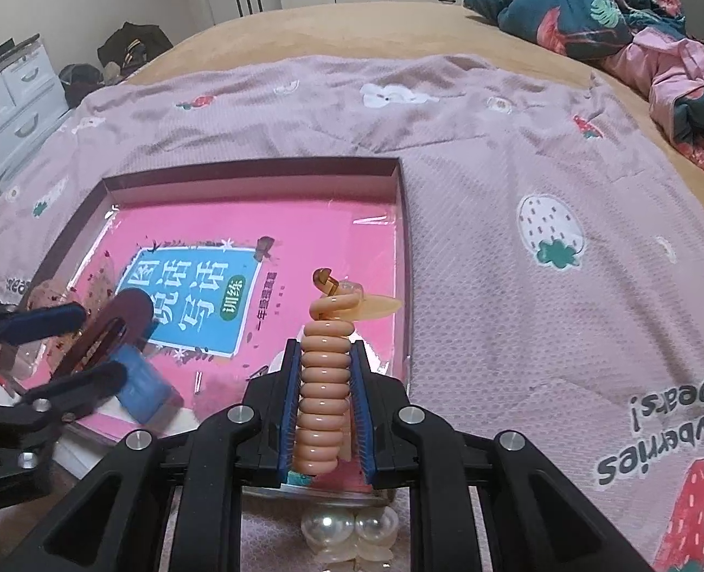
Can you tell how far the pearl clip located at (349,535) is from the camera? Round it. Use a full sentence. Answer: Relative to the camera, the pearl clip located at (349,535) sits at a depth of 12 centimetres.
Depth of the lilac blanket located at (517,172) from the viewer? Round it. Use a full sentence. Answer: The lilac blanket located at (517,172) appears at a camera distance of 26 centimetres.
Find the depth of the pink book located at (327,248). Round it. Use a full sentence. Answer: The picture puts the pink book located at (327,248) at a depth of 24 centimetres.
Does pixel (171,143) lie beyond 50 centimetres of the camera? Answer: No.
